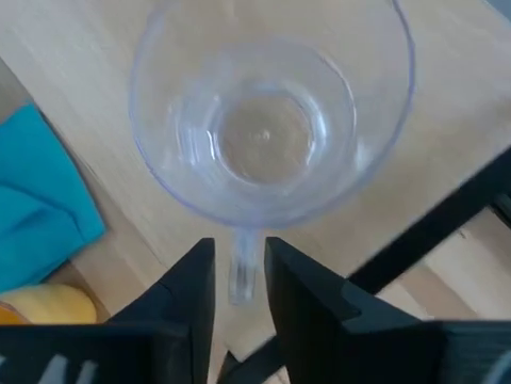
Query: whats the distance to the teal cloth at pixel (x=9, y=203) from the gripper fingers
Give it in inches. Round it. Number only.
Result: 12
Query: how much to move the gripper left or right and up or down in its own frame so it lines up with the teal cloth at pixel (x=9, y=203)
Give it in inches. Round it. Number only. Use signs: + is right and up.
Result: -8, -3
